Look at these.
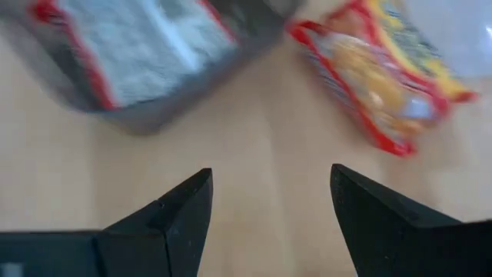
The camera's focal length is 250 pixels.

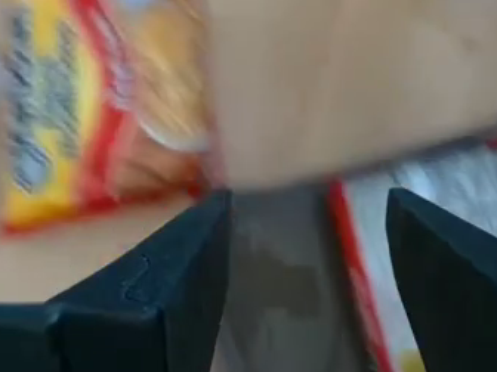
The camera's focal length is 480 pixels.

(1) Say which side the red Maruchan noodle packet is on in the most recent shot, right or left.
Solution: left
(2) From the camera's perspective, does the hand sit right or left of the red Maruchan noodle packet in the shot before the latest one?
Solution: left
